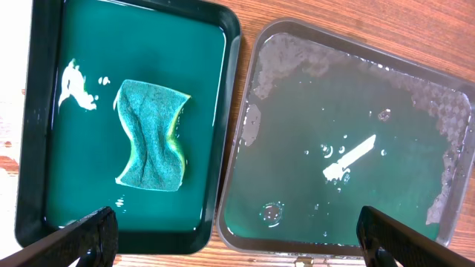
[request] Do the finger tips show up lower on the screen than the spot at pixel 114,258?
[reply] no
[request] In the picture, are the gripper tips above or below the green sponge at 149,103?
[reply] below
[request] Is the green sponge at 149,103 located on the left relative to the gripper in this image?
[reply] yes
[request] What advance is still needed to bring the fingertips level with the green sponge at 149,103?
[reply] 0.161 m
